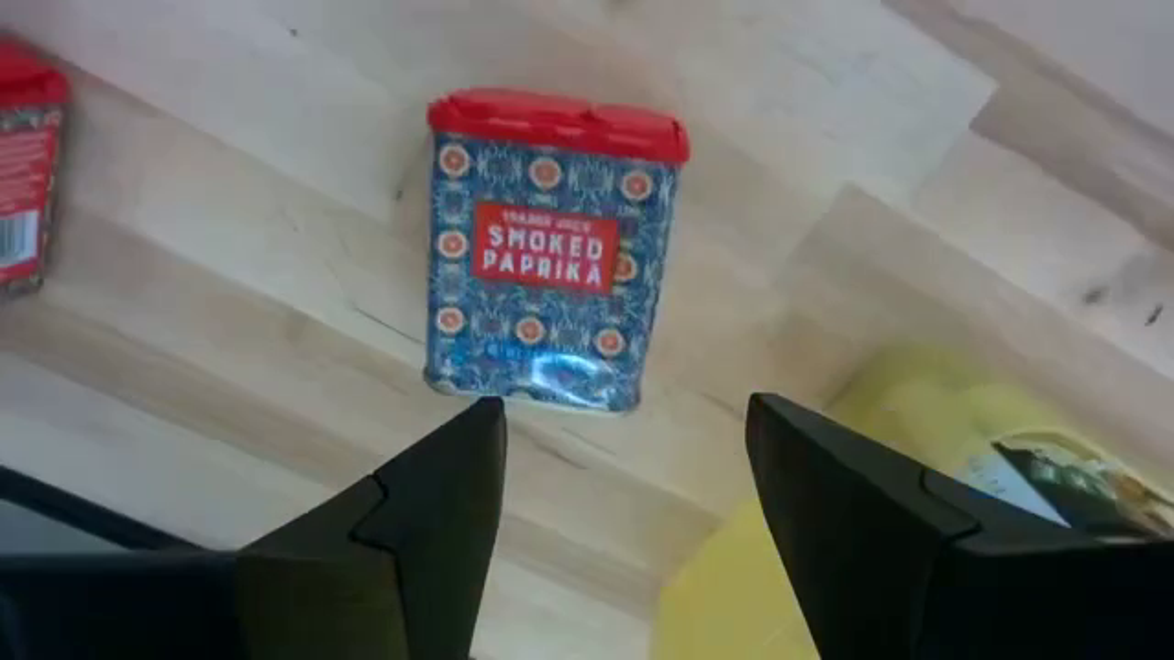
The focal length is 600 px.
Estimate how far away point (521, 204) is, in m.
0.15
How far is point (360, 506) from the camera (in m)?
0.07
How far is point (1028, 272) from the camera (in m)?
0.19
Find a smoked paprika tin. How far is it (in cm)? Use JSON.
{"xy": [556, 167], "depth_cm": 14.5}
